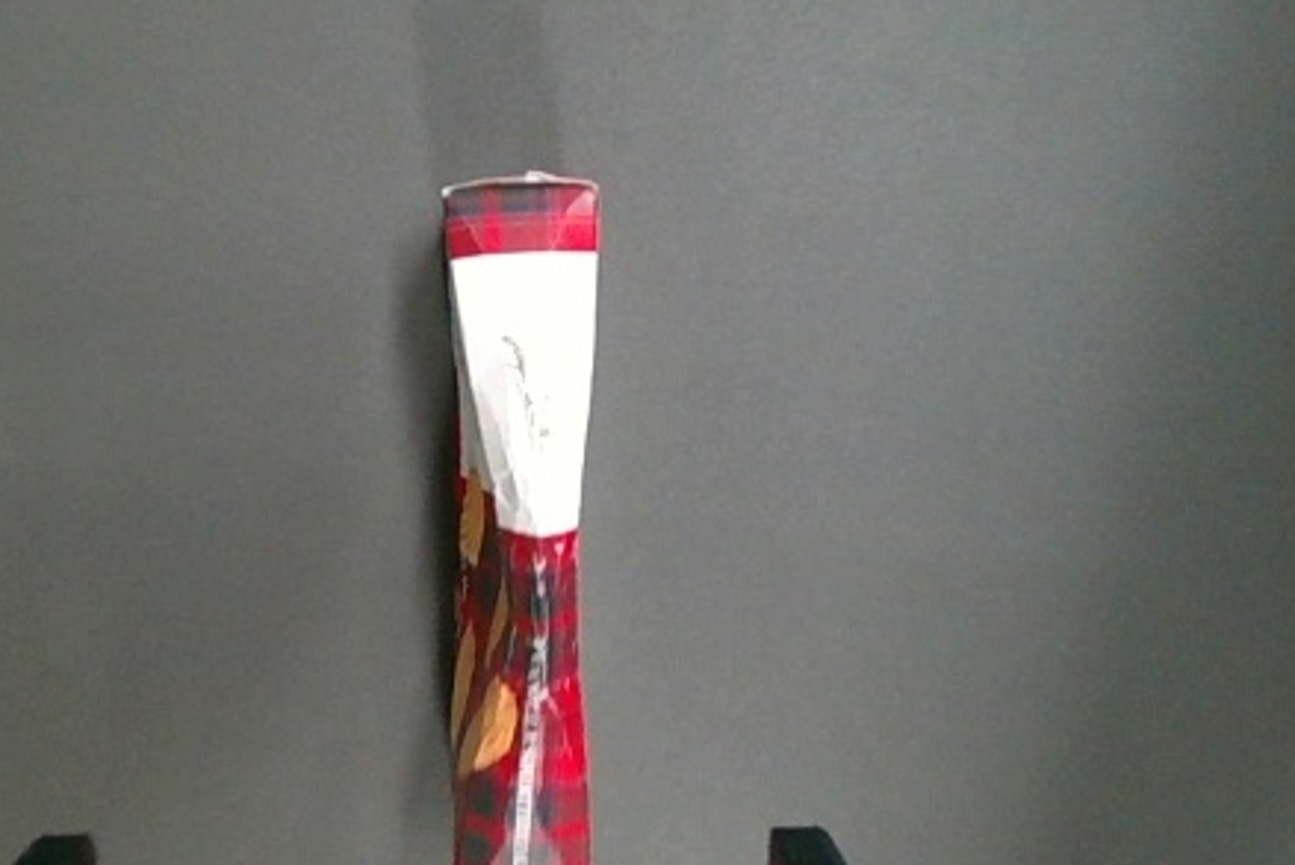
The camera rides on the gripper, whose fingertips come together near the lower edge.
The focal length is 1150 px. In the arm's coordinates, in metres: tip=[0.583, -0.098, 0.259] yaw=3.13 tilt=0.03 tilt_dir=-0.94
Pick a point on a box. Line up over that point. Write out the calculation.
Box: pixel (523, 568)
Going straight down, the gripper lands at: (476, 558)
Gap right in the picture ≈ 0.014 m
Gap up in the picture ≈ 0.007 m
Picture right, in the arm's axes = (cos(yaw), sin(yaw)) = (cos(3.13), sin(3.13)) = (-1.000, 0.012)
Picture up, in the arm's axes = (-sin(yaw), cos(yaw)) = (-0.012, -1.000)
Move = gap right · picture right + gap up · picture up = 0.014 · (-1.000, 0.012) + 0.007 · (-0.012, -1.000) = (-0.014, -0.007) m
New position = tip + move = (0.583, -0.098) + (-0.014, -0.007) = (0.569, -0.105) m
Distance to move = √((-0.014)² + (-0.007)²) = 0.016 m
Already lined up (within 0.02 m)? 0.016 < 0.02, so yes
